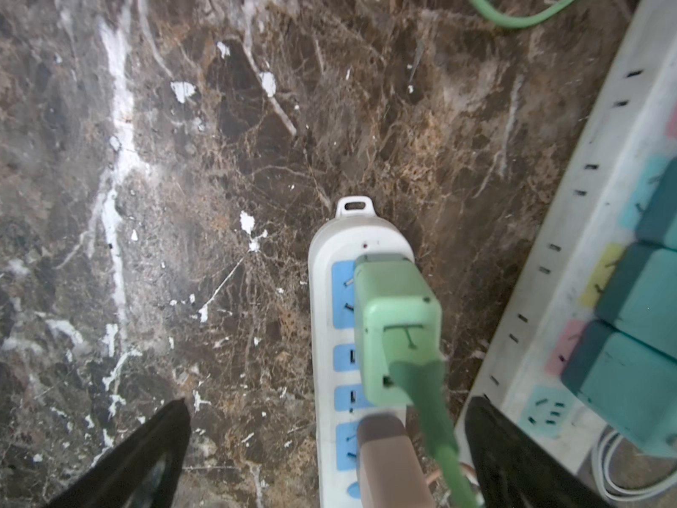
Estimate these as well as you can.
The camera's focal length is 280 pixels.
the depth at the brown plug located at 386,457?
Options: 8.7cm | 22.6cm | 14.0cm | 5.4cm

14.0cm

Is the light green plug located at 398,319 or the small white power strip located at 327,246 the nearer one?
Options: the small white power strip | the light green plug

the light green plug

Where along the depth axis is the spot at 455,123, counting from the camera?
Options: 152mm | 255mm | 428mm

152mm

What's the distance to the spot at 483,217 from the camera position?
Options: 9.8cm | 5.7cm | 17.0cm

17.0cm

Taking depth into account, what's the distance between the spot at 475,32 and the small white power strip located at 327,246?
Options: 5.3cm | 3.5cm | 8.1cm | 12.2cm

12.2cm

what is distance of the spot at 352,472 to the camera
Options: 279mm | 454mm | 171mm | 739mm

171mm

